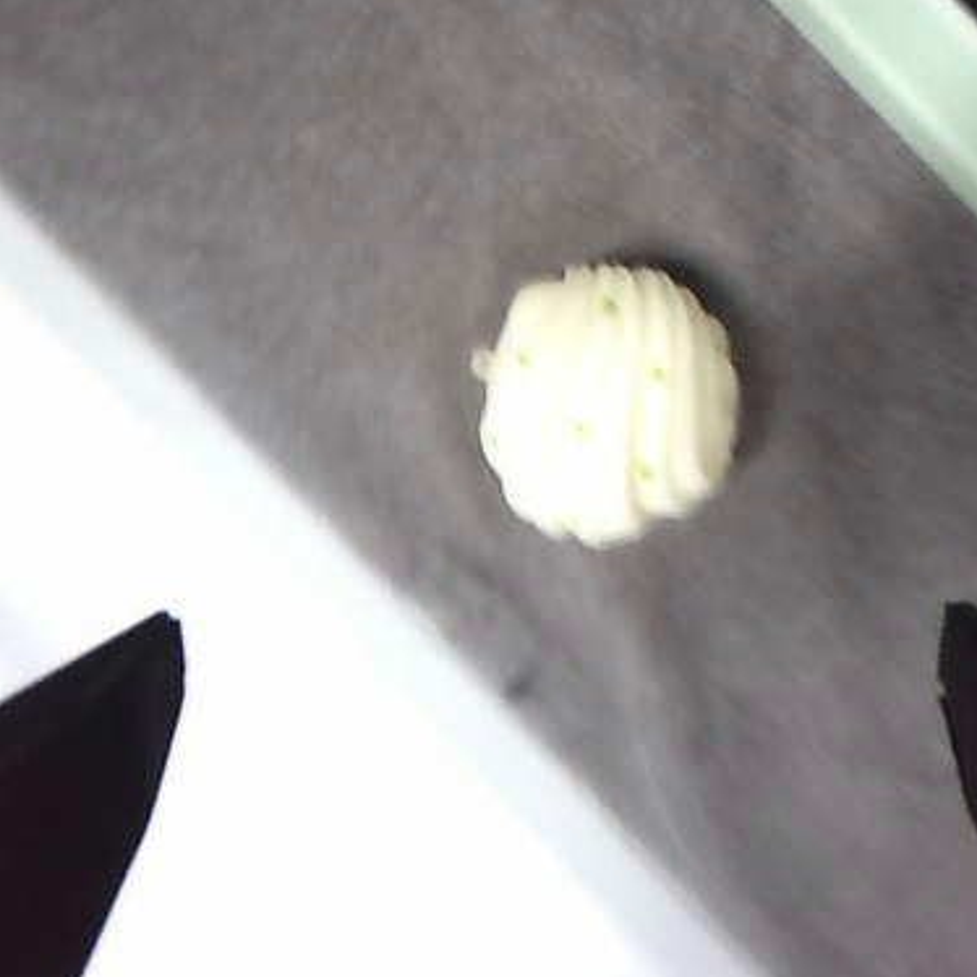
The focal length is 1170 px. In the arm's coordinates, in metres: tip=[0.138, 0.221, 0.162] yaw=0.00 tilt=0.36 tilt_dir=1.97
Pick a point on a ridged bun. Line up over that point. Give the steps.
Ridged bun: at (607, 400)
Where the gripper would land: (644, 490)
Offset right in the picture ~ -0.007 m
Offset up in the picture ~ 0.018 m
Picture right, in the arm's axes = (cos(yaw), sin(yaw)) = (cos(0.00), sin(0.00)) = (1.000, 0.000)
Picture up, in the arm's axes = (-sin(yaw), cos(yaw)) = (0.000, 1.000)
Move = offset right * picture right + offset up * picture up = -0.007 * (1.000, 0.000) + 0.018 * (0.000, 1.000) = (-0.007, 0.018) m
New position = tip + move = (0.138, 0.221) + (-0.007, 0.018) = (0.131, 0.239) m
Distance to move = sqrt((-0.007)**2 + 0.018**2) = 0.019 m
Lined up before the move (within 0.02 m)? 0.019 < 0.02, so yes
